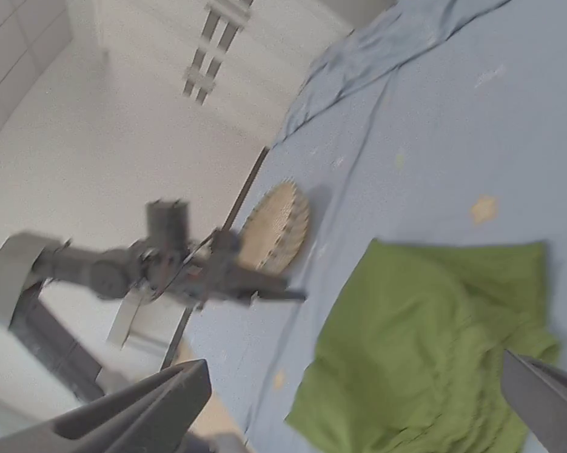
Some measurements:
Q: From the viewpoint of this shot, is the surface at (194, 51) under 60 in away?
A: No
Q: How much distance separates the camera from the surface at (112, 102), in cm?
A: ~329.2 cm
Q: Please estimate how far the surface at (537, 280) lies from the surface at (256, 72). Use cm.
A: ~198.6 cm
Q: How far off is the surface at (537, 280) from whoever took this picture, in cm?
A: ~21.0 cm
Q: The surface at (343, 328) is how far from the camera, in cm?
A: ~37.3 cm
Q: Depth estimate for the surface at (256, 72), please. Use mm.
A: ~1873 mm
